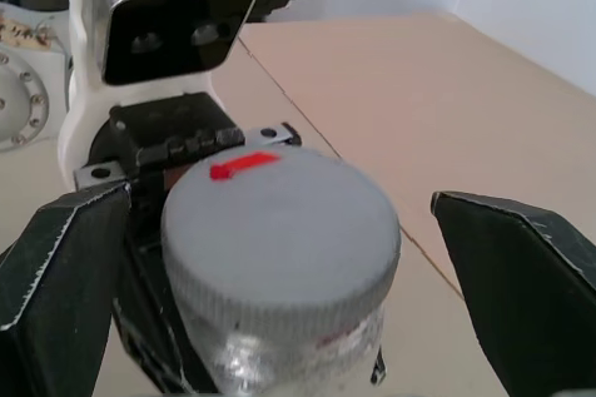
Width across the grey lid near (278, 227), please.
Somewhere near 4.7 centimeters.
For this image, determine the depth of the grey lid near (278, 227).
Around 9.7 centimeters.
